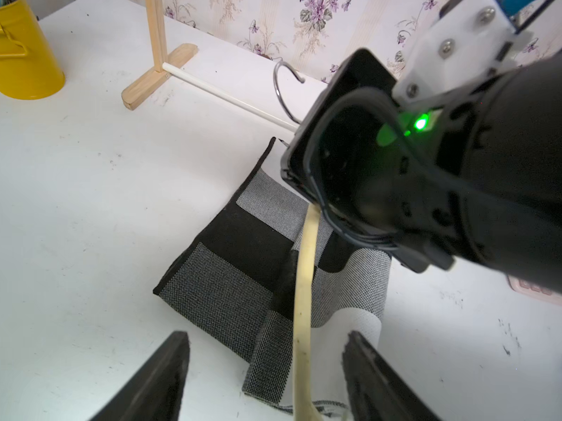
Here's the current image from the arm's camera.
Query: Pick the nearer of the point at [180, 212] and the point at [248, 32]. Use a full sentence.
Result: Weighing the point at [180, 212] against the point at [248, 32] for camera distance, the nearer is the point at [180, 212].
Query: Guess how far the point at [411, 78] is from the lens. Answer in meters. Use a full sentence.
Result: Measured from the camera, the point at [411, 78] is 0.119 m away.
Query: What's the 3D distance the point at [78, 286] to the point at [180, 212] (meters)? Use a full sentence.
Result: In the real scene, the point at [78, 286] and the point at [180, 212] are separated by 0.138 m, point to point.
